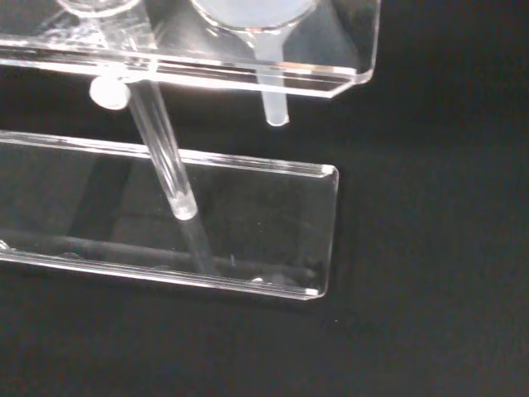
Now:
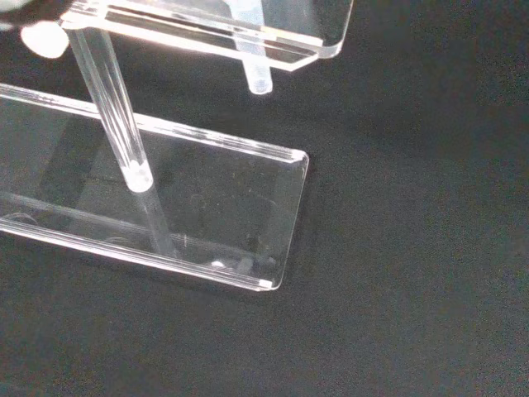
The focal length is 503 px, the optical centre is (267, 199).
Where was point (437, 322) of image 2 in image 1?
[480, 315]
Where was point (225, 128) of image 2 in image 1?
[254, 152]
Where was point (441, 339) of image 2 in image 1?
[485, 332]
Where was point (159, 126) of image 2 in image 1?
[194, 157]
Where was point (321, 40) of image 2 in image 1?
[353, 69]
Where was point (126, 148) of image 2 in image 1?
[173, 181]
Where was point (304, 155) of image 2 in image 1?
[333, 168]
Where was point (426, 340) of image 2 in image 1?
[471, 334]
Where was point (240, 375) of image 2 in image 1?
[297, 381]
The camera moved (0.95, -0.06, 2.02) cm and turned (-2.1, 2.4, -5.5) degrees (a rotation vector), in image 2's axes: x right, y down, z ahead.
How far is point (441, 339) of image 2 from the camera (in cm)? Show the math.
In image 1: (485, 332)
Lens distortion: small
Corrected for the turn = (485, 332) rotated by (2.1, -2.4, 5.5) degrees = (446, 329)
Disparity in y = 329 - 339 = -10 px
Pixels from centre = 329 - 199 = 130 px
Depth = (focal length * move down - pixels from centre * move ahead) / disparity = (503 * (-0.06) - 130 * 2.02) / (-10) = (-30.18 - 262.6) / (-10) = -292.78 / (-10) = 29.3 cm
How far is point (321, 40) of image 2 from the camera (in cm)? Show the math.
In image 1: (353, 69)
Lens distortion: small
Corrected for the turn = (353, 69) rotated by (2.1, -2.4, 5.5) degrees = (345, 58)
Disparity in x = 345 - 321 = 24 px
Pixels from centre = 345 - 267 = 78 px
Depth = (focal length * move right - pixels from centre * move ahead) / disparity = (503 * 0.95 - 78 * 2.02) / 24 = (477.85 - 157.56) / 24 = 320.29 / 24 = 13.3 cm
